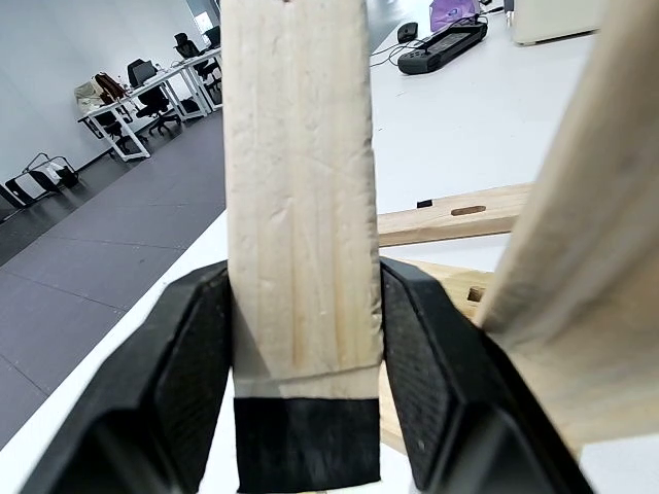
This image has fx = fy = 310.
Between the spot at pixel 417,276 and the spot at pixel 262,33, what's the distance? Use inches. Roughly 3.0in.
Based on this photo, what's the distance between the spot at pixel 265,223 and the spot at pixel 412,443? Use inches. Roughly 2.4in.
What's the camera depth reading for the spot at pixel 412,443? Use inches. Roughly 2.7in.
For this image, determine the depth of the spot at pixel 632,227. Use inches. Roughly 2.4in.
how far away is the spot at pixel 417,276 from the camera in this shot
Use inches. Roughly 2.9in.
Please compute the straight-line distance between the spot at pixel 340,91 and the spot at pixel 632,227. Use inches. Roughly 2.8in.
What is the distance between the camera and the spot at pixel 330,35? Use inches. Roughly 3.2in.
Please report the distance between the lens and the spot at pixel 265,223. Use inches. Roughly 3.2in.
